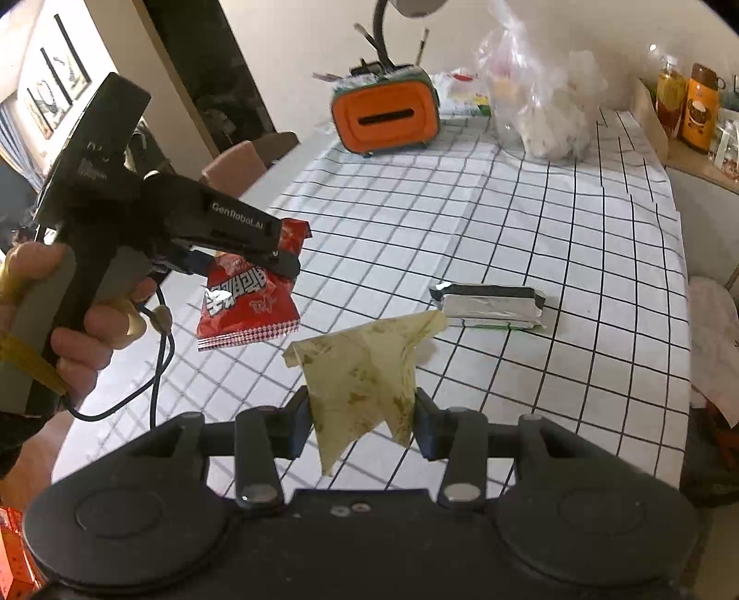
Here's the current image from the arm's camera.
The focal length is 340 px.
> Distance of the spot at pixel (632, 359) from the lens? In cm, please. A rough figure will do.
approximately 27 centimeters
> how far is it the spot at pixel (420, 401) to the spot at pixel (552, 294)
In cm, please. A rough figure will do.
approximately 30 centimeters
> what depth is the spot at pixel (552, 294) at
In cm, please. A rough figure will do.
approximately 34 centimeters
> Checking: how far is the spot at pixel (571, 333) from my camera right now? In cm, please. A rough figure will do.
approximately 31 centimeters
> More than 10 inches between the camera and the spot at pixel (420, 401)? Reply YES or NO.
NO
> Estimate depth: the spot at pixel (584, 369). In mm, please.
approximately 284 millimeters
